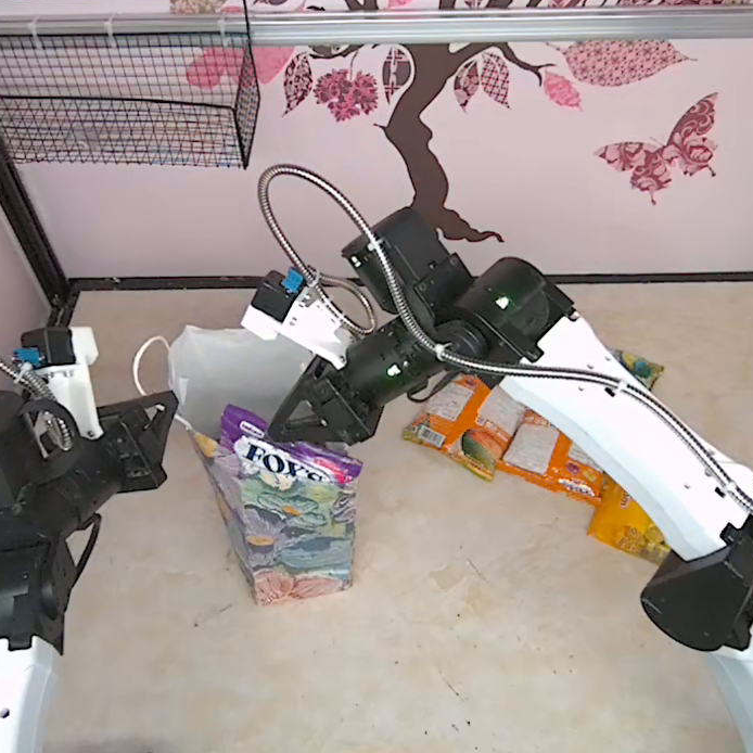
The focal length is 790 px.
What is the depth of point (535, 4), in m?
0.950
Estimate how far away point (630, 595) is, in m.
0.917
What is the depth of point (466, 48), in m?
0.993
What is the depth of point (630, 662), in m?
0.872
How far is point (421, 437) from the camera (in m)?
1.031
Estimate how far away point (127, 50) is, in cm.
93.8
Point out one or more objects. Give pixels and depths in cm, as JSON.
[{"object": "black wire basket", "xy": [191, 101], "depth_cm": 81.6}]
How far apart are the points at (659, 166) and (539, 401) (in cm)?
73.3
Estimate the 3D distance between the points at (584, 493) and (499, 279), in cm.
50.3
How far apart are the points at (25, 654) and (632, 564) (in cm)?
68.8
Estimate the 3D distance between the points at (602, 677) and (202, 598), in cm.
45.7
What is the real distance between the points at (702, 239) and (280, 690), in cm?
90.3
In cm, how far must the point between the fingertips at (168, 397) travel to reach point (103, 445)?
10.8
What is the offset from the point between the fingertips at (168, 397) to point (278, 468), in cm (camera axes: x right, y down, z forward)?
10.0, 6.3, -0.5
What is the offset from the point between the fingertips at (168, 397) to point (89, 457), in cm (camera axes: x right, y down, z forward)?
-2.6, 3.9, -11.6
